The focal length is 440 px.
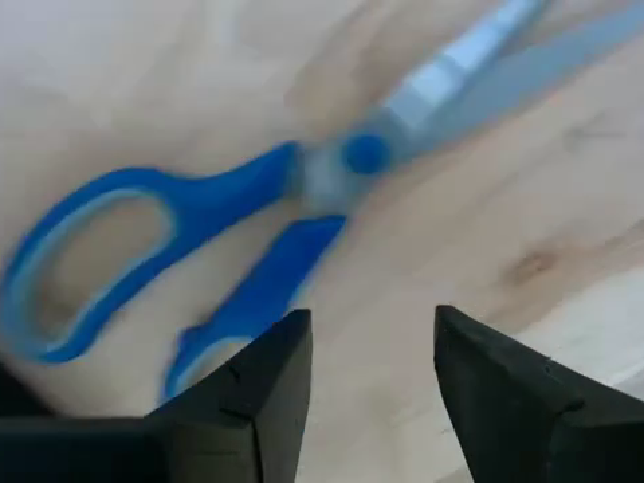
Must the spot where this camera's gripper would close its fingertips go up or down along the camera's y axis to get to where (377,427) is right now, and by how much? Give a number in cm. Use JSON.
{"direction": "down", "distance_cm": 4.5}

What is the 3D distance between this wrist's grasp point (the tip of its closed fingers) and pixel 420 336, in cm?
3.5

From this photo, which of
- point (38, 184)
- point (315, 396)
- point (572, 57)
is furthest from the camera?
point (315, 396)

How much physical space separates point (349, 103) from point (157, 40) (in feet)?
0.169

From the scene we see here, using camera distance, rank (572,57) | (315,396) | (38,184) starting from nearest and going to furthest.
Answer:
(572,57) → (38,184) → (315,396)

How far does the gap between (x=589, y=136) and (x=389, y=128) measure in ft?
0.173

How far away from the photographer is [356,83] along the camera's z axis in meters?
0.112

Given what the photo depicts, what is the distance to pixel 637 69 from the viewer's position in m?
0.106

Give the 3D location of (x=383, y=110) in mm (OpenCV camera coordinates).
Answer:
(16, -34, 114)

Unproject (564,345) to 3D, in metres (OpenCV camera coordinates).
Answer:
(0.077, 0.033, 0.135)

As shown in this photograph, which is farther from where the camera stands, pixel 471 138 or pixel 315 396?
pixel 315 396

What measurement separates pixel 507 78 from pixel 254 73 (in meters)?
0.065

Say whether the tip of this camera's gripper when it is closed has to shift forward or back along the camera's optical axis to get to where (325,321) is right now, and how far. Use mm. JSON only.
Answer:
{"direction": "forward", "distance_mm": 28}

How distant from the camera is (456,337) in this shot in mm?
88

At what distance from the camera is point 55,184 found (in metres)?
0.127

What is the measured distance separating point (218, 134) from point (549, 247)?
0.325ft

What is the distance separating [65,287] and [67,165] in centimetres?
4.0

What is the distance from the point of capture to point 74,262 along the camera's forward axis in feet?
0.444

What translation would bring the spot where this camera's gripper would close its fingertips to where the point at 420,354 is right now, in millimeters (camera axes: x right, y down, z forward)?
(20, 16, 30)

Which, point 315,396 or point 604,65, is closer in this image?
point 604,65

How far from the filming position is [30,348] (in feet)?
0.486

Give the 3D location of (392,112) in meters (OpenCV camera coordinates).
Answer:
(0.019, -0.034, 0.114)

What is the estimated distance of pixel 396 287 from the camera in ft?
0.431

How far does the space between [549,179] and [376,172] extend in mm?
47

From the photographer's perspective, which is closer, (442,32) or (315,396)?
(442,32)

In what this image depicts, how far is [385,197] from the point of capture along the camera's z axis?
0.122 m

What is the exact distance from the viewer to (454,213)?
0.122 metres
